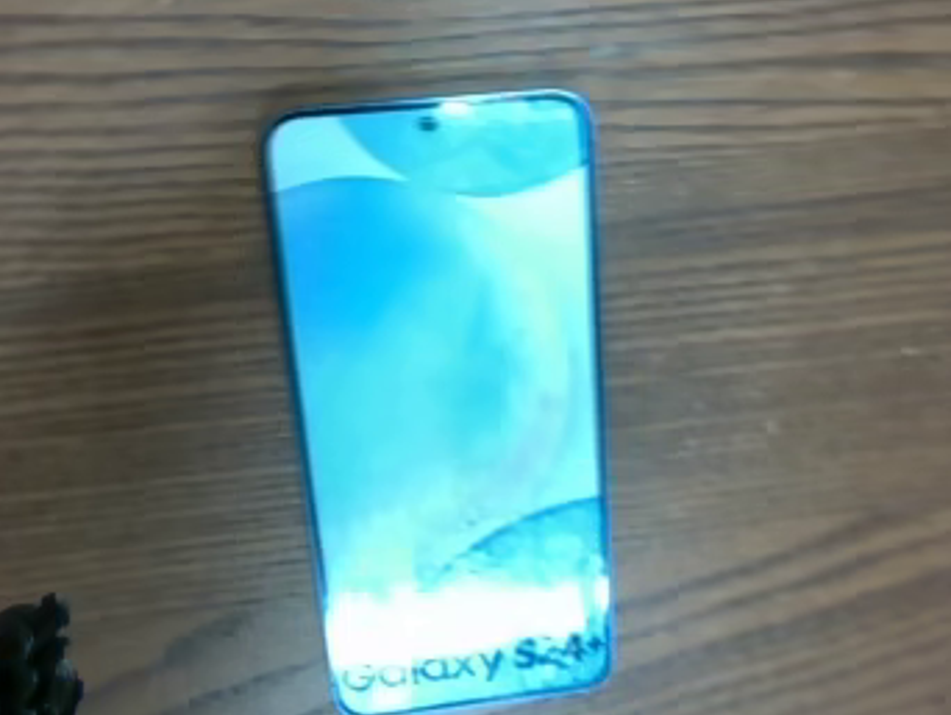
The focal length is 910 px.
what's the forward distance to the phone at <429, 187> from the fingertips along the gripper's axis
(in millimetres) Something like 129 mm.
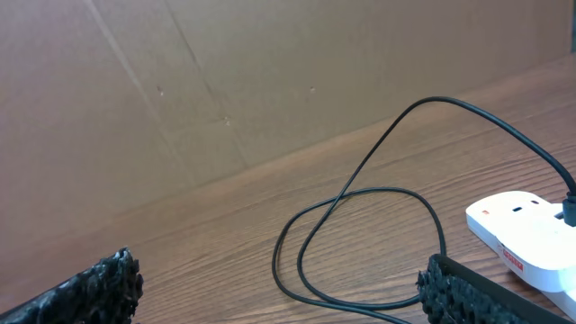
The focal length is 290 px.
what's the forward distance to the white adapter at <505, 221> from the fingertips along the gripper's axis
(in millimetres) Something like 145 mm.
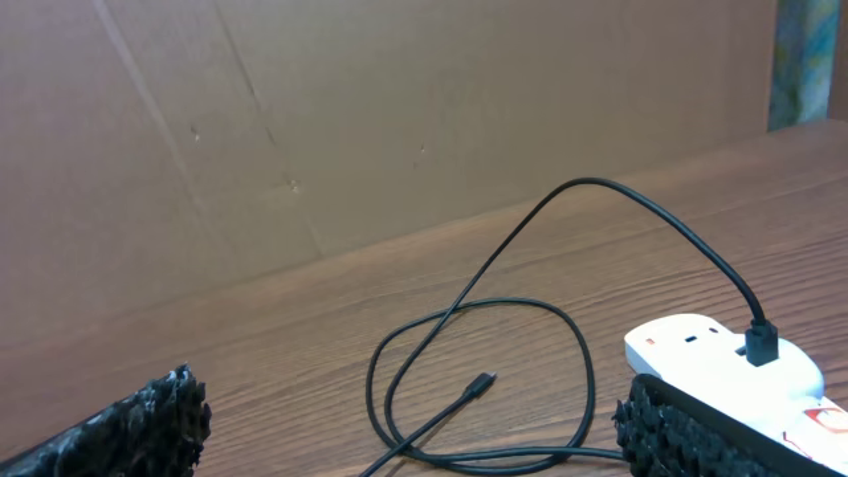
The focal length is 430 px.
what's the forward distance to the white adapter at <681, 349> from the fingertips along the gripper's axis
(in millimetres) Something like 157 mm.
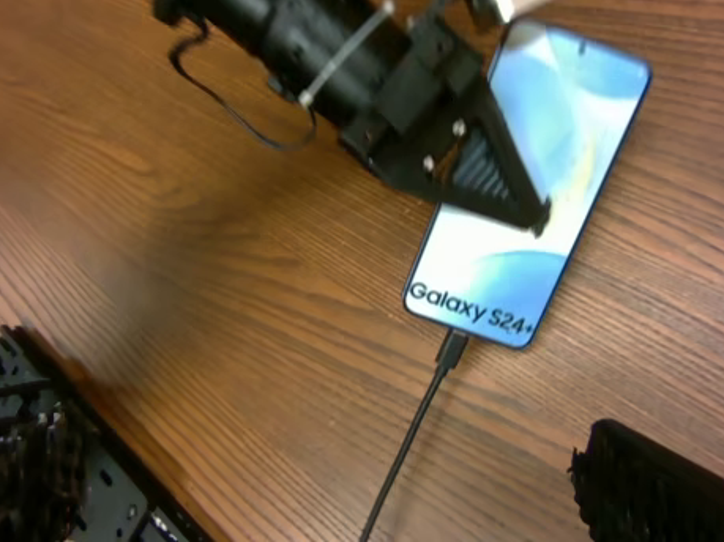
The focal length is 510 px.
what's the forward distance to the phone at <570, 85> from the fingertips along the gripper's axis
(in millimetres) Something like 202 mm.
